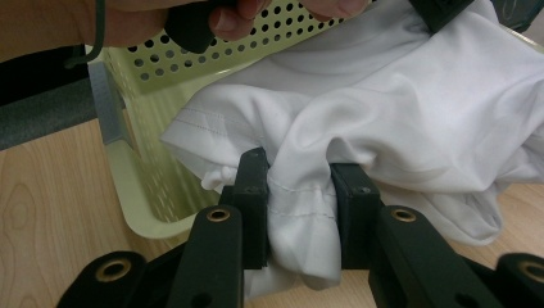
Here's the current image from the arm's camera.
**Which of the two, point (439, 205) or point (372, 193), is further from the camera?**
Point (439, 205)

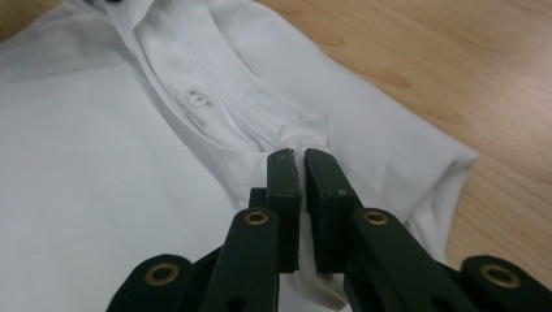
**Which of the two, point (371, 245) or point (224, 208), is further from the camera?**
Point (224, 208)

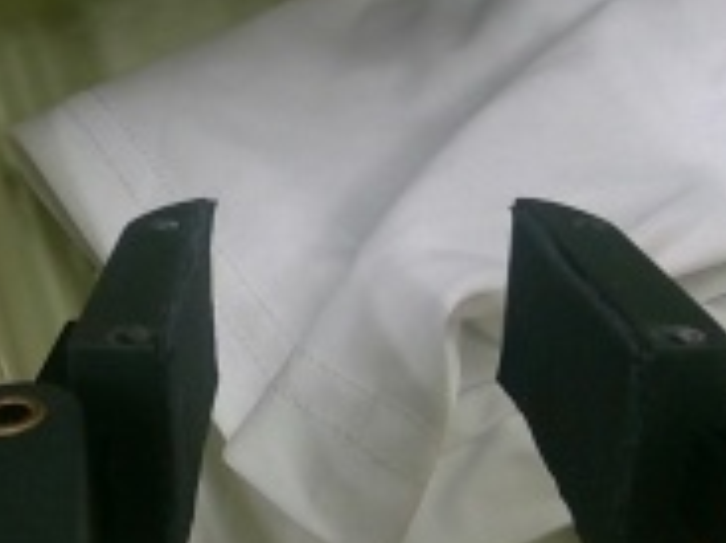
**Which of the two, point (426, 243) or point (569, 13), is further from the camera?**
Point (569, 13)

